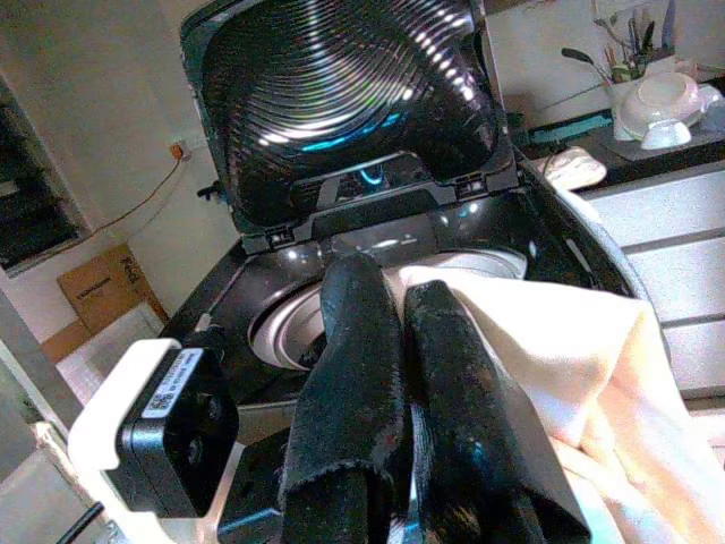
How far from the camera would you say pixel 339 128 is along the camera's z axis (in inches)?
26.68

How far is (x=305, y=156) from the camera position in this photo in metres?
0.703

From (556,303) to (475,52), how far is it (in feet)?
2.033

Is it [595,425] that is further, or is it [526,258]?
[526,258]

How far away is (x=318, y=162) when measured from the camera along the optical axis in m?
0.706

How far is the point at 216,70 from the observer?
2.223ft

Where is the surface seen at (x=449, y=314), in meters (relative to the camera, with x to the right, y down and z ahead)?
(0.014, 0.008, 0.077)

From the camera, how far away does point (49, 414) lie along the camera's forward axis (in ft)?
1.444

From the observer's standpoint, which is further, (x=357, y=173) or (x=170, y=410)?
(x=357, y=173)

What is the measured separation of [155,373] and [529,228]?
25.38 inches

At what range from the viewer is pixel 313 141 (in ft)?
2.263

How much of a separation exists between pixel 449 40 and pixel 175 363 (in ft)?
2.009

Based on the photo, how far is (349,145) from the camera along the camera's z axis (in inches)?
27.14

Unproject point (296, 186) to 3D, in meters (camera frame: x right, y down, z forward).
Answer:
(-0.108, -0.129, 0.740)

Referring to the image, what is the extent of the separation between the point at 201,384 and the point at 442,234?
0.673 metres

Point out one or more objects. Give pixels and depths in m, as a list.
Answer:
- washing machine (375, 244): 0.804 m

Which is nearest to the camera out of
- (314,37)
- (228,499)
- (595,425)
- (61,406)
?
(595,425)

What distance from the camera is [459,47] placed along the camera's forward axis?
621 mm
